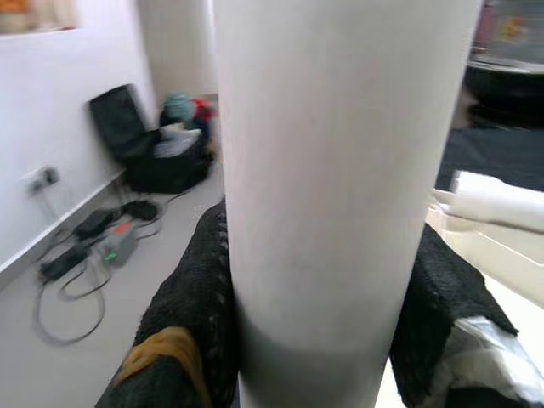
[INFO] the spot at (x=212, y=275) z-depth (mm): 63
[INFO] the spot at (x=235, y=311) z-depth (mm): 64
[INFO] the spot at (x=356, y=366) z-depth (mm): 62
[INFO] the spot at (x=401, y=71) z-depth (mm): 46
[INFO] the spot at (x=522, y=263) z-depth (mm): 273
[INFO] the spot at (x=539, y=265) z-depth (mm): 265
